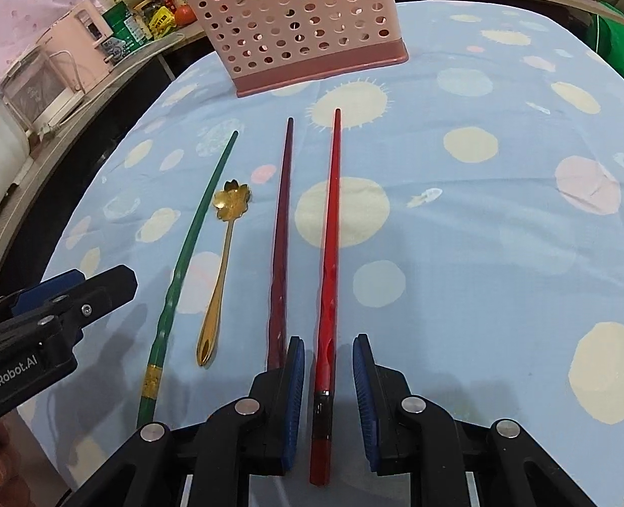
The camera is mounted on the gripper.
Roughly how far is the spot at pixel (159, 240) from the red chopstick at (329, 252) in the actual scene?

They're about 13.5 cm apart.

Along the viewing direction, how far away is the red chopstick at (329, 252)?

That's 15.7 cm.

Do you think the spot at pixel (366, 17) or the spot at pixel (491, 94) is closer to the camera?

The spot at pixel (491, 94) is closer to the camera.

Of the spot at pixel (319, 130) and the spot at pixel (105, 381), which one is farther from the camera?

The spot at pixel (319, 130) is farther.

For the log: distance between the spot at pixel (366, 17) and the spot at pixel (491, 94)?

Close to 13.0 cm.

Say how far the spot at pixel (105, 381) is from the spot at pixel (403, 179).

Roughly 22.7 cm.

In terms of distance to the camera, which is greater: the spot at pixel (403, 179) or the spot at pixel (300, 122)?

That would be the spot at pixel (300, 122).

